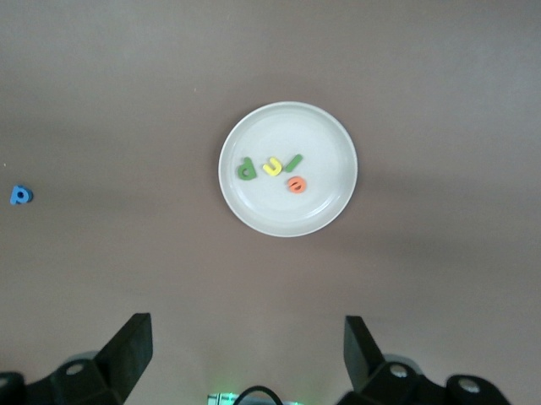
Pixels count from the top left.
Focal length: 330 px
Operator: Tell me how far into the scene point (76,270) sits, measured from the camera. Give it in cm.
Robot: 56.2
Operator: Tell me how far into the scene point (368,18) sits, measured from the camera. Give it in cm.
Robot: 42.6
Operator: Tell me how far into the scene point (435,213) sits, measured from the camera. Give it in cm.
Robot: 51.0
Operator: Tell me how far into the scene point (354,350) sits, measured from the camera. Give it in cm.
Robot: 12.9
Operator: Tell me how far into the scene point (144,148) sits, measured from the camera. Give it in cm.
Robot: 48.8
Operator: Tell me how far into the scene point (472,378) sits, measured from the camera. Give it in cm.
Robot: 9.7
